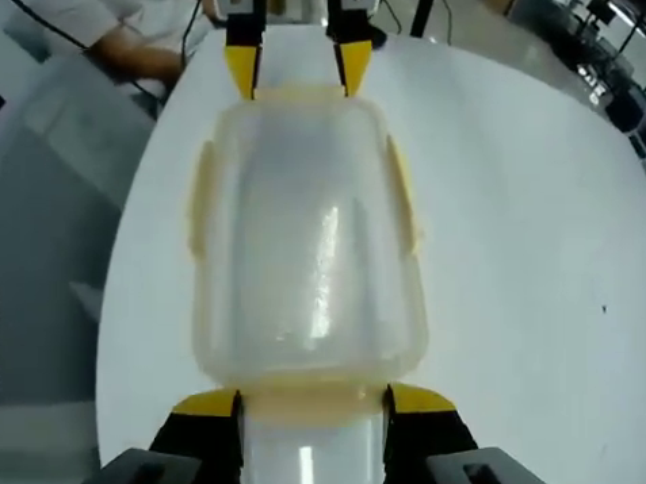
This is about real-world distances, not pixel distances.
As the crow flies, point (83,244) to point (324,452) is 29.8cm.
In the real scene, point (470,149) and point (458,331) are separated by 21.9cm, point to point.
The distance from the camera to point (458,331) is 22.3cm.
By my estimate, point (285,272) is 18.3cm from the camera.
The camera's distance to point (275,226) comes out to 19.5cm.
In the real scene, point (275,226) and point (488,433) are separated by 26.2cm, point to point.
The range from the camera to point (324,452) is 18.0cm.
Of point (488,433) and point (470,149), the camera is farther from point (470,149).
